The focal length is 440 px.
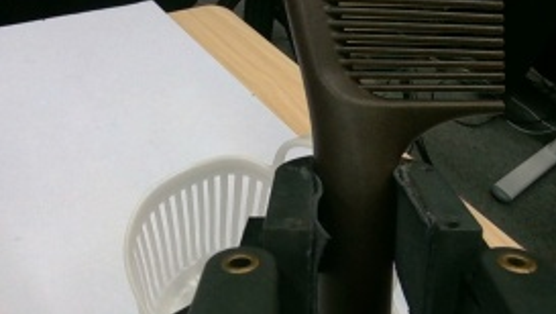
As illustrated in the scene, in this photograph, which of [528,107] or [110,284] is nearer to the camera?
[110,284]

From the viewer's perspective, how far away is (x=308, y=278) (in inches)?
2.91

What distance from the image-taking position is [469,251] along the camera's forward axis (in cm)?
7.0

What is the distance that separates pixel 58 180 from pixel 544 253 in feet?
4.04

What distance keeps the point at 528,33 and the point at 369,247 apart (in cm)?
150.0

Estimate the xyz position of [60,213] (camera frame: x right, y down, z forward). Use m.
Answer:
(-0.149, 0.039, 0.318)

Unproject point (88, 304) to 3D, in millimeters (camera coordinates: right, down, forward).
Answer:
(-113, 89, 275)

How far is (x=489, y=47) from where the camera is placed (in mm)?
92

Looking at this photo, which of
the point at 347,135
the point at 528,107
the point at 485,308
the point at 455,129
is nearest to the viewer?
the point at 485,308

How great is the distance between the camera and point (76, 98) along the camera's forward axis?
401 mm

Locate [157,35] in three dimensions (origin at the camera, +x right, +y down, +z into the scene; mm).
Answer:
(-126, -128, 485)

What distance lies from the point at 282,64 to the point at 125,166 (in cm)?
22.8

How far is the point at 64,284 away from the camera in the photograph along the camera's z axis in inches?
11.09

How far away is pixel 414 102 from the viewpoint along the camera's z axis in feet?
0.29

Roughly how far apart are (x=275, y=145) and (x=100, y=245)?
161mm

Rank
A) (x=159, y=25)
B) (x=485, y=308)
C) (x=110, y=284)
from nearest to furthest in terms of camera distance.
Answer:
(x=485, y=308), (x=110, y=284), (x=159, y=25)

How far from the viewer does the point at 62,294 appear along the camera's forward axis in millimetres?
278

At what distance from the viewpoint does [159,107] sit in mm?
407

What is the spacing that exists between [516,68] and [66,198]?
1461 millimetres

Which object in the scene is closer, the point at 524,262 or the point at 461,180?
the point at 524,262

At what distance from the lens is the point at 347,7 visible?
0.297 ft

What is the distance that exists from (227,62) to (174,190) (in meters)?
0.29

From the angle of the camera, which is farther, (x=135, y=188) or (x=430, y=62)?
(x=135, y=188)
